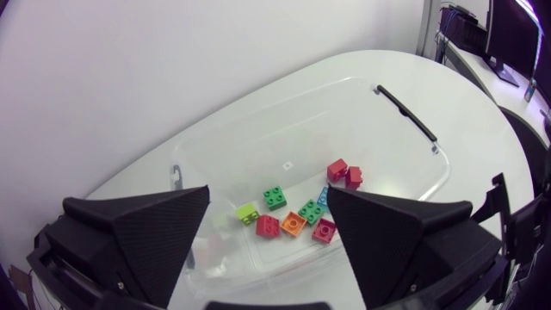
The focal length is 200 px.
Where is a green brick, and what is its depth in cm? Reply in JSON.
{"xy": [274, 198], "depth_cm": 31.8}
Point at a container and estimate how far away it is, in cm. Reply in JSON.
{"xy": [267, 149], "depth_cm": 27.3}
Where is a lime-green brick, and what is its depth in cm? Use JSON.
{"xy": [245, 212], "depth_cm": 29.8}
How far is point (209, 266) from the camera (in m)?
0.16
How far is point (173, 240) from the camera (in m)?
0.07
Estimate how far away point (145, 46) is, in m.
0.33
